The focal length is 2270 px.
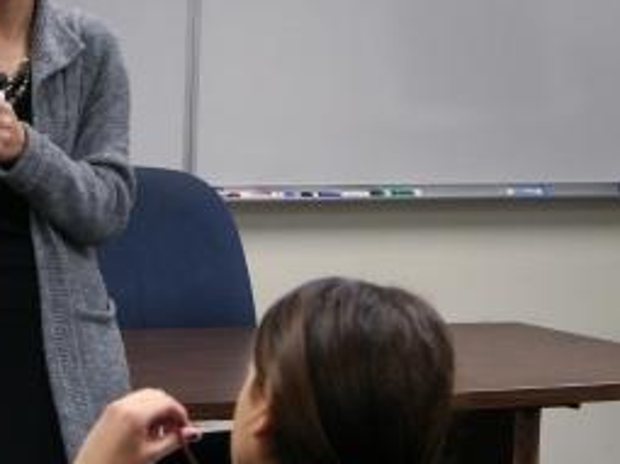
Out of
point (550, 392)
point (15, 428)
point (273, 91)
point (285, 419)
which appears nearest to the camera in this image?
point (285, 419)

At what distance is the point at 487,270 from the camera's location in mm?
5324

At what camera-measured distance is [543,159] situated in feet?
17.3

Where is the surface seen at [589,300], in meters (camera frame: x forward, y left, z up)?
(5.49, -0.67, -0.16)

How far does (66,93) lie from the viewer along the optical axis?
3.09m

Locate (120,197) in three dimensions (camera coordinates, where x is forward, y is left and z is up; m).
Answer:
(3.10, 0.26, 0.05)

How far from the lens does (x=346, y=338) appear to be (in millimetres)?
2009

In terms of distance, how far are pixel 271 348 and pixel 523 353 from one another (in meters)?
2.03

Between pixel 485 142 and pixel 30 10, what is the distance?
2.25 metres

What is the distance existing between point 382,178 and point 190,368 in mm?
1594

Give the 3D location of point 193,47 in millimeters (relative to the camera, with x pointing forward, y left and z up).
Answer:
(4827, 248, 393)

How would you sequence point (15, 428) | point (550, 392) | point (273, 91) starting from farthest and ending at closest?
point (273, 91), point (550, 392), point (15, 428)

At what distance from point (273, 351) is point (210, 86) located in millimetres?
2860

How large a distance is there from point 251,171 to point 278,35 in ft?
0.99

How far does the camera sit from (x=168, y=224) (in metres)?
4.05

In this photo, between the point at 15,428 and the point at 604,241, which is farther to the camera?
the point at 604,241

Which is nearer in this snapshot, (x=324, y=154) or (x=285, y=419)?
(x=285, y=419)

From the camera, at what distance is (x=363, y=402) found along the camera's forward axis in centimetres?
201

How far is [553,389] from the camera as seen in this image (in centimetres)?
363

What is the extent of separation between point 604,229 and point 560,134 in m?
0.30

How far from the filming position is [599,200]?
5.42m

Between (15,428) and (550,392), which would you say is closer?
(15,428)

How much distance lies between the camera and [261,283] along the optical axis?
16.5ft
